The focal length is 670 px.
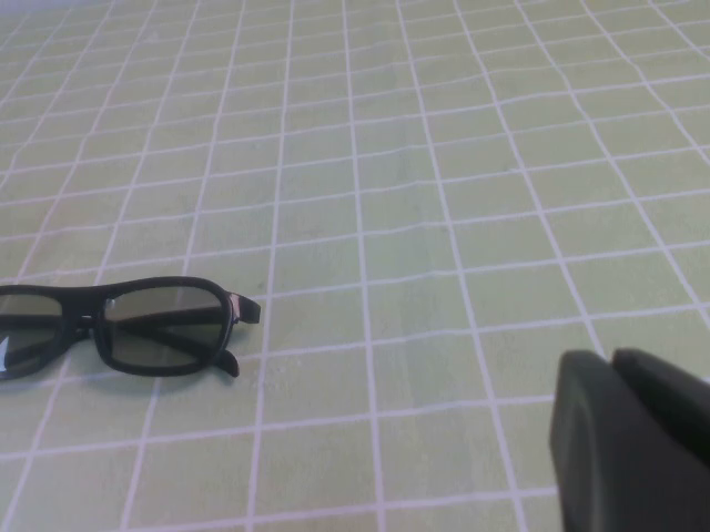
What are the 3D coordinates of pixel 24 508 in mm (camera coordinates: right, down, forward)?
(-137, 95, 283)

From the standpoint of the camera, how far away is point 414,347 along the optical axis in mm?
323

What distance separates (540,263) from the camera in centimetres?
35.7

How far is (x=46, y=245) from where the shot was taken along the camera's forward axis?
0.43 metres

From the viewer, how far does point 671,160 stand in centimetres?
41.2

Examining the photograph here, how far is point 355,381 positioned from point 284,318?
2.32 inches

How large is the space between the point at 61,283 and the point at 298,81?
0.878 ft

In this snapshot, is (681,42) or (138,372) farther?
(681,42)

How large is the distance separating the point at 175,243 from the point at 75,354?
9.4 centimetres

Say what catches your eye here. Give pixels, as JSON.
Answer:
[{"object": "glasses", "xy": [117, 328]}]

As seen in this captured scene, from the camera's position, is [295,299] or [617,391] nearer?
[617,391]

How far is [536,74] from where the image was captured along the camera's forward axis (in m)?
0.52

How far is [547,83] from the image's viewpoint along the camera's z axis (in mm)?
504

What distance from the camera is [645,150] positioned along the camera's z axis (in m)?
0.42

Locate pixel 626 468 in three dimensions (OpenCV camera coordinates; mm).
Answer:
(33, 23, 82)

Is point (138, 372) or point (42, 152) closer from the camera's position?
point (138, 372)

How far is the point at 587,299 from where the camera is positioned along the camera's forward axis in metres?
0.33

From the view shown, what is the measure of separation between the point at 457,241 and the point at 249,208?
5.38 inches
